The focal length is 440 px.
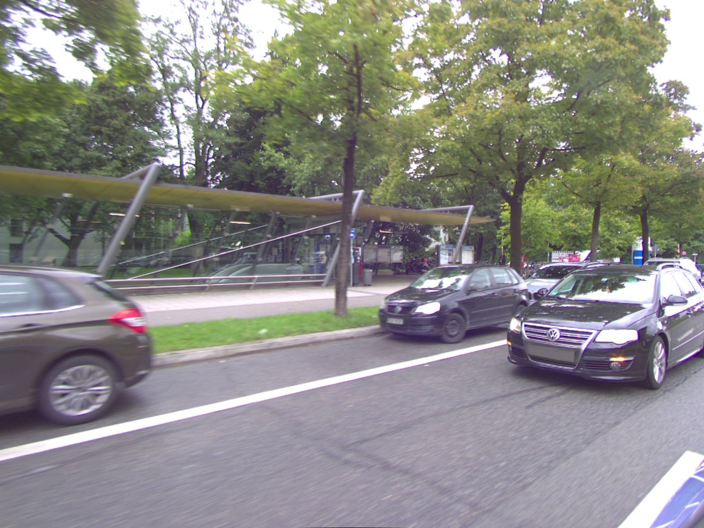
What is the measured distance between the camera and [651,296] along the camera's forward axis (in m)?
6.53

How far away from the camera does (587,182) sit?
65.9 feet

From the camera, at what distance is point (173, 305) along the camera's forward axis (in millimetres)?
11783

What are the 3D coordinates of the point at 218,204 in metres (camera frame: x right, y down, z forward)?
(-5.63, -2.43, 18.51)

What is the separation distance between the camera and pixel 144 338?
7.55 meters

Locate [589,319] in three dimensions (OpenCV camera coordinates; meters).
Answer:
(2.88, 0.64, 5.30)

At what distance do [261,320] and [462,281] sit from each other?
4.26m

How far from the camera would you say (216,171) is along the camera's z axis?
133 ft

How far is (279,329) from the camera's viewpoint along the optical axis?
851 centimetres

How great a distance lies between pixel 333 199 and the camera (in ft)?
69.3

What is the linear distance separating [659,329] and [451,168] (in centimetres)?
998

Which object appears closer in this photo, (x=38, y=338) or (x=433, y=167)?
(x=38, y=338)

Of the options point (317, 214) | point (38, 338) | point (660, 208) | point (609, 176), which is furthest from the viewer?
point (660, 208)

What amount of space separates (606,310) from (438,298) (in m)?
3.07

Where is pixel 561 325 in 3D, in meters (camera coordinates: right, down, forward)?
(2.59, 0.73, 5.40)

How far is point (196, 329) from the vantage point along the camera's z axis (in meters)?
8.26

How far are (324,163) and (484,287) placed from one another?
4.26 m

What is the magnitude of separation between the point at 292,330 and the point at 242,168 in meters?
26.2

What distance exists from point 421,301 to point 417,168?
7.30 metres

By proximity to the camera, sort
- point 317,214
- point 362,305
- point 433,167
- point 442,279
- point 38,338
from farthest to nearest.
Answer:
point 317,214
point 433,167
point 362,305
point 442,279
point 38,338

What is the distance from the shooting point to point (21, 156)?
19.4 meters

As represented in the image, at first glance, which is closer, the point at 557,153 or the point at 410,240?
the point at 557,153

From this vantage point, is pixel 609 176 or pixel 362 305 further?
pixel 609 176
